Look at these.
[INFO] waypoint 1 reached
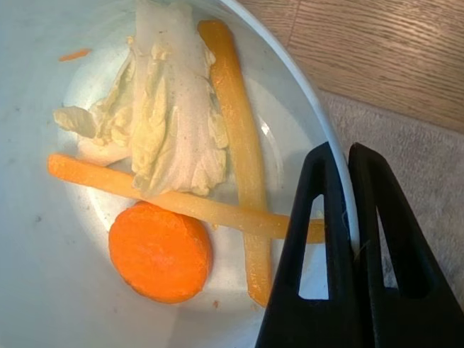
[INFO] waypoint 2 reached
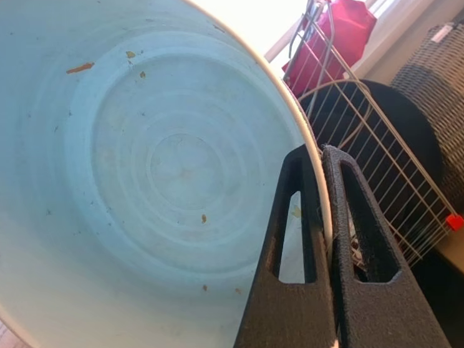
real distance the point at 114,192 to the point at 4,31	65 millimetres.
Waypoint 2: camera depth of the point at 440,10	1030 millimetres.
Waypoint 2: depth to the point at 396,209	866 millimetres.
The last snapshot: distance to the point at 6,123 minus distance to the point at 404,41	-942 millimetres.
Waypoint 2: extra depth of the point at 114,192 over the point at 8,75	29 millimetres.
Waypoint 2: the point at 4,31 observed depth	118 millimetres.
